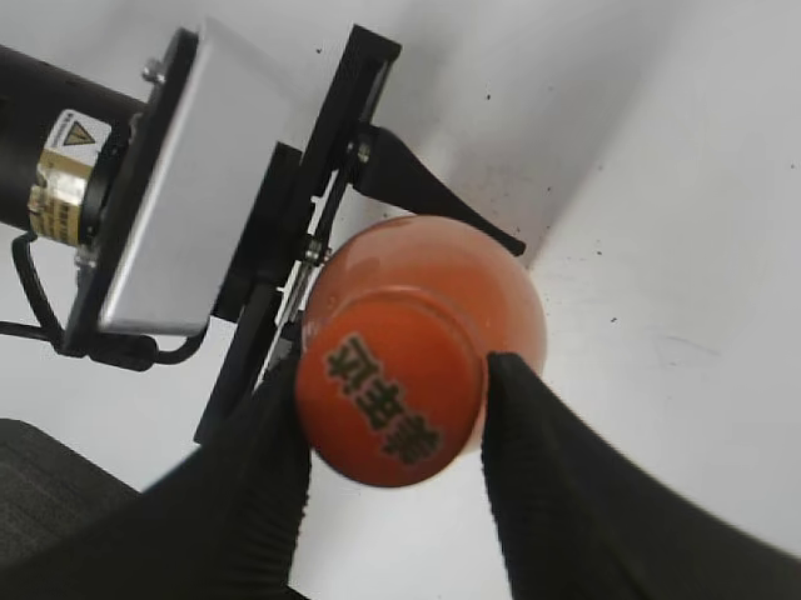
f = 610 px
1. So if I just push forward from here, do I pass within 4 cm of the label seen at (x=76, y=138)?
no
2. how far r the fingers from the bottle
Reply in plain English.
Around 3.3 cm, I'd say.
3. Tool tip moves 17 cm along its heading. Still short of the label seen at (x=76, y=138) afterwards?
no
